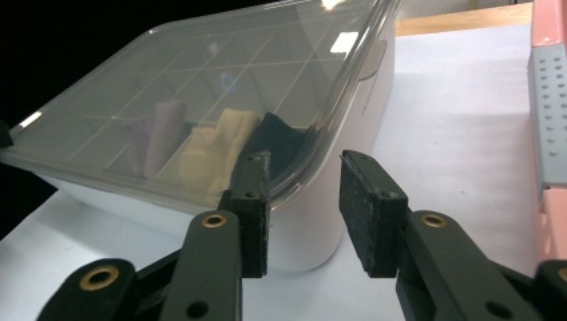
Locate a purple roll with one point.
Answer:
(161,126)

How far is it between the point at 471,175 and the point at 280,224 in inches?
5.34

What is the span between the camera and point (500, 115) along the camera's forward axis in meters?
0.211

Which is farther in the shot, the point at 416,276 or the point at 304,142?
the point at 304,142

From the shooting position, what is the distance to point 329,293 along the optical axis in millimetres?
165

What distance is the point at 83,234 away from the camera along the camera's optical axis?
27.1 cm

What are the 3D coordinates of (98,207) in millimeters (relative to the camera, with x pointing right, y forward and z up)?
(-182, 285, -47)

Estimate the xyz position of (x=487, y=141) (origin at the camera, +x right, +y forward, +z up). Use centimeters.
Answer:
(14.1, 19.9, 1.3)

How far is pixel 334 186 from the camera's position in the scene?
15.6cm

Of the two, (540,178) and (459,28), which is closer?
(540,178)

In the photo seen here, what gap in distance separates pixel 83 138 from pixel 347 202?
273 millimetres

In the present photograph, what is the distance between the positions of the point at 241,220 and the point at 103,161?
217 millimetres

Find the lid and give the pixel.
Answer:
(221, 74)

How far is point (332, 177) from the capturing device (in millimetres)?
147

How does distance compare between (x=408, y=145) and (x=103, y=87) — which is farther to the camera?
(x=103, y=87)

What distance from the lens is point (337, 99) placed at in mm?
156

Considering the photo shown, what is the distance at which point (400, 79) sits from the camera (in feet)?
0.914

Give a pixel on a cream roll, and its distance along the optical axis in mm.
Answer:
(221, 143), 179 mm

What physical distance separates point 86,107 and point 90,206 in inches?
4.07

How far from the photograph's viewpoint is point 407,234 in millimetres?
71
